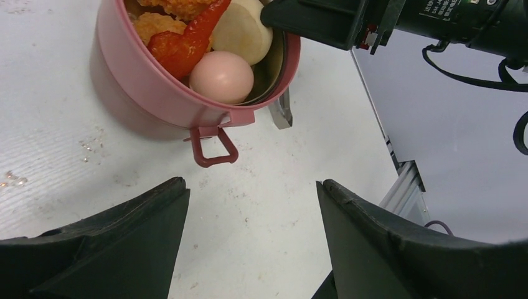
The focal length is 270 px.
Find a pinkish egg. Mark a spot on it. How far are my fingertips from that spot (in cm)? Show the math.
Where the fingertips would meet: at (253, 183), depth ≈ 14.9 cm
Pinkish egg: at (222, 79), depth ≈ 20.5 cm
Forward = object depth − fingertip depth = 20.5 − 14.9 = 5.6 cm
Right of the fingertips ≈ -2.5 cm
Down from the fingertips ≈ -7.3 cm
Total distance = √(forward² + right² + down²) = √(5.6² + (-2.5)² + (-7.3)²) = 9.5 cm
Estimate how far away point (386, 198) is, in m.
0.60
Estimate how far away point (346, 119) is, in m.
0.54
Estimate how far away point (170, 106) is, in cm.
18.8
